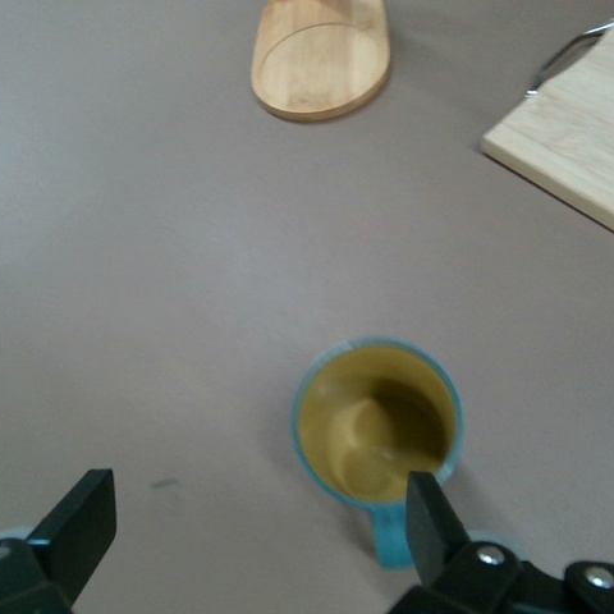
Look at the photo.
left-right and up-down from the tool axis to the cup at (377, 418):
6.7 centimeters right, 2.3 centimeters down
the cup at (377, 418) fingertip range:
17.9 centimeters
